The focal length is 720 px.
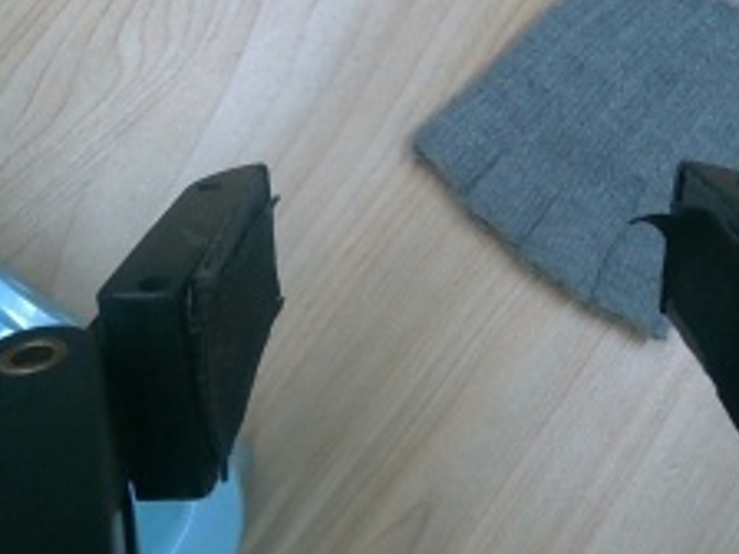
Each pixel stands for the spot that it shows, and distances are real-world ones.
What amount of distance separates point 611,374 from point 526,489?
4.1 centimetres

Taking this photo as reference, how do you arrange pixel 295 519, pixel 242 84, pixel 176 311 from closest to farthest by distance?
1. pixel 176 311
2. pixel 295 519
3. pixel 242 84

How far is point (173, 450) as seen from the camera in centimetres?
8.3

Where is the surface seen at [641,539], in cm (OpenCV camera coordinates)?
(7.5, 7.2, 19.6)

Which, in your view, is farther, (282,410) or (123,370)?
(282,410)

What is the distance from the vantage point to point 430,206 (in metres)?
0.214

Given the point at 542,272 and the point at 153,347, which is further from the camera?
the point at 542,272

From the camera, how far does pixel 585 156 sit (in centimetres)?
20.8

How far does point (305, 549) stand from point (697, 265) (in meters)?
0.139

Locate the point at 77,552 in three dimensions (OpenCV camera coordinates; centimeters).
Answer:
(-2.1, 1.9, 5.4)

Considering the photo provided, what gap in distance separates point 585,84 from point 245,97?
10.4cm

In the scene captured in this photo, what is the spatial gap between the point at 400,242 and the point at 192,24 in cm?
9.6

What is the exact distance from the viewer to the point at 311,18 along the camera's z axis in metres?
0.226

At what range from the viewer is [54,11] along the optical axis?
0.228m

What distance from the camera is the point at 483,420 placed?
7.97 inches

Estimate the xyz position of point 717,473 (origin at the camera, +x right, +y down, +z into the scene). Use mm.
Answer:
(99, 56, 199)

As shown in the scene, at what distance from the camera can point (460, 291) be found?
0.209m

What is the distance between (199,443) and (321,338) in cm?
12.5

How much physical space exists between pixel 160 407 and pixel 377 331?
12.9 cm

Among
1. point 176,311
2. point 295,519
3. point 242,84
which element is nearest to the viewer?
point 176,311

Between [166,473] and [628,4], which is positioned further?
[628,4]

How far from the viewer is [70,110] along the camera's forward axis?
0.222 meters

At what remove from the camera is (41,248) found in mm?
214
